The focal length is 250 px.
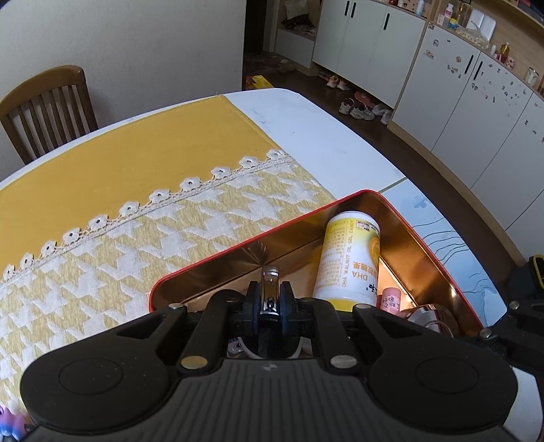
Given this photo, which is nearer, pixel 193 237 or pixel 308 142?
pixel 193 237

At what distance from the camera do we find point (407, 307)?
189 millimetres

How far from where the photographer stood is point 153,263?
0.198 m

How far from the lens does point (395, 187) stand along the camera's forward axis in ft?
0.941

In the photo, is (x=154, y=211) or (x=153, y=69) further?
(x=153, y=69)

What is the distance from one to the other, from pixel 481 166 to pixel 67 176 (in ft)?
6.268

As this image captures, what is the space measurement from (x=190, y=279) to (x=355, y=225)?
0.118 metres

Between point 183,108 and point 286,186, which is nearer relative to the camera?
point 286,186

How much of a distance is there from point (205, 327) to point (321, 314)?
0.135 feet

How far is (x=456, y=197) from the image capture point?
54.75 inches

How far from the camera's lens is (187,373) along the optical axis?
0.181 feet

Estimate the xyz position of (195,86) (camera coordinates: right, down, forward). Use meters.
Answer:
(-0.324, -0.611, 0.959)

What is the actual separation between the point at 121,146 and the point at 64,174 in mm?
88

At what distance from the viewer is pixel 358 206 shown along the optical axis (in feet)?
0.627

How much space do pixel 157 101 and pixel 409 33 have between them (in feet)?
5.380

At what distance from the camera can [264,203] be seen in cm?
24.6

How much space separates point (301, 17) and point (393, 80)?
54.05 inches

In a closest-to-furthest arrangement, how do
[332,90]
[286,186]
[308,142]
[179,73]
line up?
[286,186] < [308,142] < [179,73] < [332,90]

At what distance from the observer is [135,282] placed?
0.611 feet

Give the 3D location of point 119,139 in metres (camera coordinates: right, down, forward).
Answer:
(-0.202, -0.117, 0.285)

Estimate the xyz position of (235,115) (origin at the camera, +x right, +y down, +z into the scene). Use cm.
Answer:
(-4.8, -15.5, 33.1)

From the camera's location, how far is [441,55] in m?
1.060

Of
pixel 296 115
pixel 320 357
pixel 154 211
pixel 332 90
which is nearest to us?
pixel 320 357
